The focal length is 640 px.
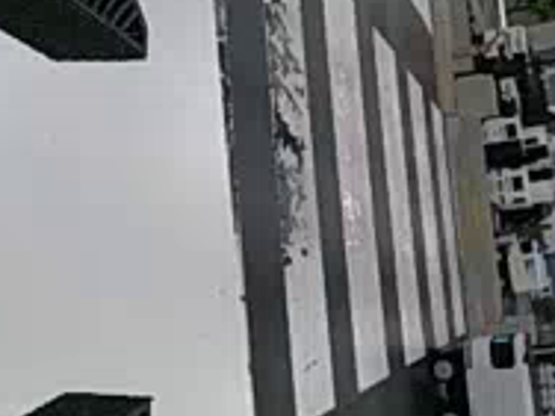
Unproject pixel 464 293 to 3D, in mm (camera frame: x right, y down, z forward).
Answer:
(1910, 875, 6311)

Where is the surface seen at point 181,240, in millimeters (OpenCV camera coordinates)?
(-73, 26, 527)

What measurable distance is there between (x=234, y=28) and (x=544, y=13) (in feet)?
40.819

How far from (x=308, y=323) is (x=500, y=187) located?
23.018 ft

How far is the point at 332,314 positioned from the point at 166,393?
2460mm

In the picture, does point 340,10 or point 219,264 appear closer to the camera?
point 219,264

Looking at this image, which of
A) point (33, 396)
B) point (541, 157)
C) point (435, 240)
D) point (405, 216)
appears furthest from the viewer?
point (541, 157)

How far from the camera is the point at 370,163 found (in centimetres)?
378.4

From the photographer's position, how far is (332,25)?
11.324 ft

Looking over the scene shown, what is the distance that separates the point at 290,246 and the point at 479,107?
474.3 cm

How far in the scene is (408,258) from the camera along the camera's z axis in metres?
4.364

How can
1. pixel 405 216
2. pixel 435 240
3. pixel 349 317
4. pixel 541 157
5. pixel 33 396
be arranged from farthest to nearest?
pixel 541 157 → pixel 435 240 → pixel 405 216 → pixel 349 317 → pixel 33 396

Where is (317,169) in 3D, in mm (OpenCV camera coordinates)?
(193, -176, 2983)

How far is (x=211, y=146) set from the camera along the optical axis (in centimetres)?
58.9

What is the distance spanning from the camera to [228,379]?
1.832ft

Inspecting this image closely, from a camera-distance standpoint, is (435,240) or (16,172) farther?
(435,240)

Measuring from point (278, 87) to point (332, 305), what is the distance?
0.996 metres

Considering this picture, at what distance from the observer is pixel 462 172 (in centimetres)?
696.7

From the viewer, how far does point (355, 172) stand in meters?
3.516

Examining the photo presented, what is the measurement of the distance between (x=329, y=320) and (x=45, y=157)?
253.4cm

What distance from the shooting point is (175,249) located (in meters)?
0.520

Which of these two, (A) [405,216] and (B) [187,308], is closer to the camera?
(B) [187,308]

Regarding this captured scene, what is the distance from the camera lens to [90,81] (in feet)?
1.516
